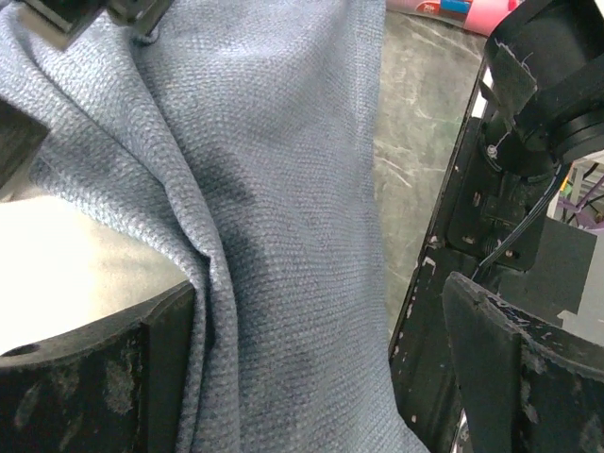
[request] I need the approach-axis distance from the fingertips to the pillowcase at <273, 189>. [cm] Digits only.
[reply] 3.9
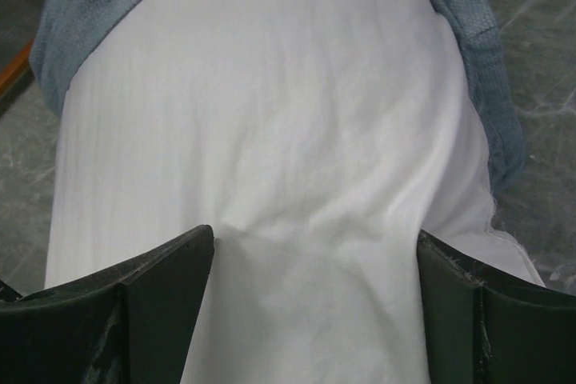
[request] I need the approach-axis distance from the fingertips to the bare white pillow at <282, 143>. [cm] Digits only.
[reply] 3.3
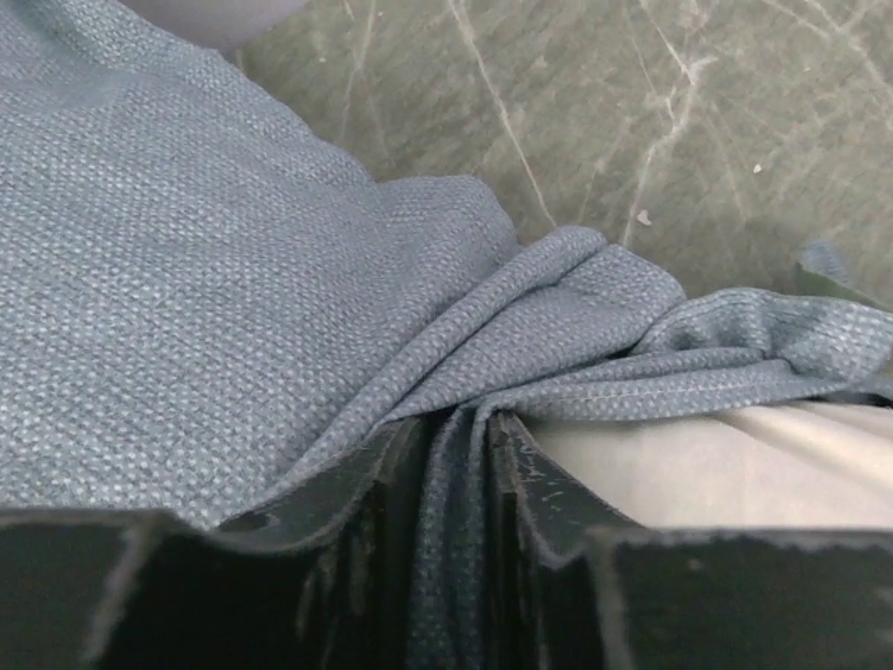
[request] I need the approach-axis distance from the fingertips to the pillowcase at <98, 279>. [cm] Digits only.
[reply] 1.8
